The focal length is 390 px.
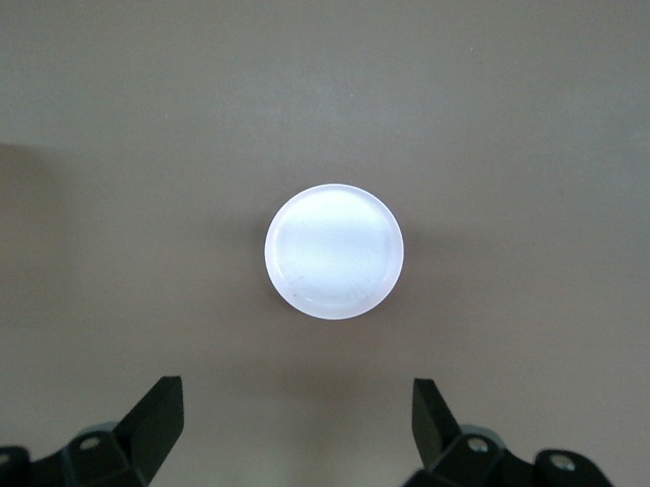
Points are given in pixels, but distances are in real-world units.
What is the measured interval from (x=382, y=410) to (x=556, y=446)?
27.4cm

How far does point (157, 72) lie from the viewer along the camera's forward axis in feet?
1.639

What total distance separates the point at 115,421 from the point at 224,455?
0.174 m

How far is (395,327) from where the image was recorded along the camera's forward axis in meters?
0.561

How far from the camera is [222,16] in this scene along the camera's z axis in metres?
0.487

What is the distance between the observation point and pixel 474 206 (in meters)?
0.529

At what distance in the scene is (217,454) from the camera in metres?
0.601

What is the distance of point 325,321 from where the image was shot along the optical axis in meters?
0.561

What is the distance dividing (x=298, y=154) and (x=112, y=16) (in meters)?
0.287

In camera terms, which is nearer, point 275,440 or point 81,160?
point 81,160

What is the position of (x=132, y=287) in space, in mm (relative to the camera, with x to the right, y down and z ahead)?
(-276, 60, 554)

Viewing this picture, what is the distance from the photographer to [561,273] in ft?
1.788

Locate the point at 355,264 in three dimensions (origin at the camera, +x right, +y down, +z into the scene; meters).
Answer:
(0.039, 0.026, 0.541)

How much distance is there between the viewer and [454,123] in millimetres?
509

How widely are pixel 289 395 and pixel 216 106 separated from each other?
420 mm

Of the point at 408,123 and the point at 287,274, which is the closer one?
the point at 408,123

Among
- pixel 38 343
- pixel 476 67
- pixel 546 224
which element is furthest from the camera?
pixel 38 343

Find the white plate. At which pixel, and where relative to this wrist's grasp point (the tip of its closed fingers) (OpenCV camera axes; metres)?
(334, 251), offset (0.020, -0.052, 0.374)
